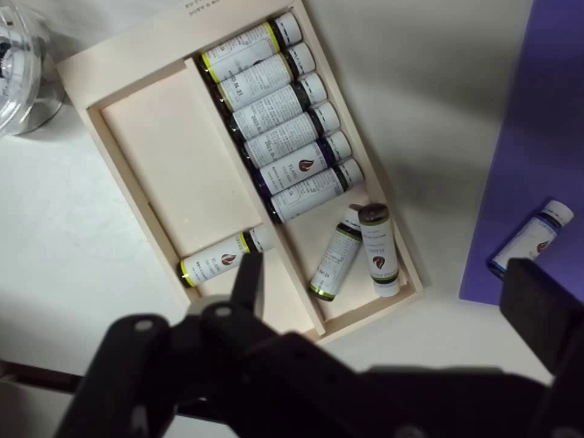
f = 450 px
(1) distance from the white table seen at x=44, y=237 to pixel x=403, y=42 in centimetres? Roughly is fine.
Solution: About 33 centimetres
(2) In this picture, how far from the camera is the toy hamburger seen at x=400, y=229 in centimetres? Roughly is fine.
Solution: Toy hamburger not visible
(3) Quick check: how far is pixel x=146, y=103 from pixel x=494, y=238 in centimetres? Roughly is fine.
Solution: About 31 centimetres
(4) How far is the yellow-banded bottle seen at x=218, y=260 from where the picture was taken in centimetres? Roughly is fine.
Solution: About 36 centimetres
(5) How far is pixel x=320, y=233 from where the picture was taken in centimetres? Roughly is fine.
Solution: About 38 centimetres
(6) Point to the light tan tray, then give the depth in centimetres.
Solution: x=171, y=152, 36 centimetres
